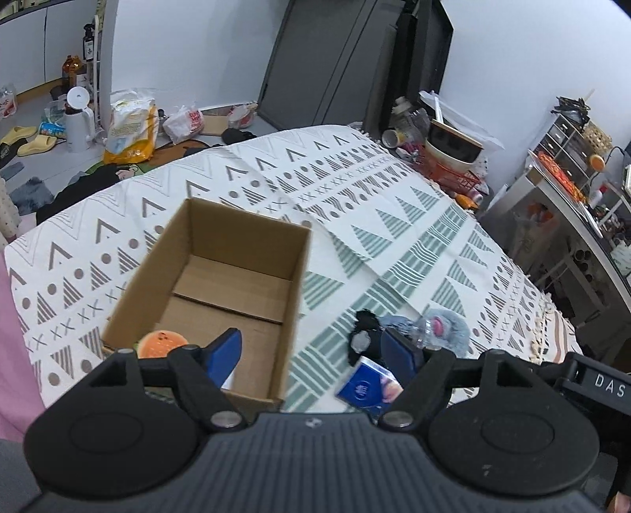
the cardboard box seen at (221,276) observed depth (m): 0.37
pixel (242,126) observed depth (m): 1.45
the orange round toy seen at (162,343) observed depth (m): 0.25
pixel (424,155) observed depth (m): 0.72
pixel (329,302) observed depth (m): 0.39
pixel (451,409) observed depth (m): 0.06
pixel (331,320)/pixel (292,19) farther from lens: pixel (292,19)
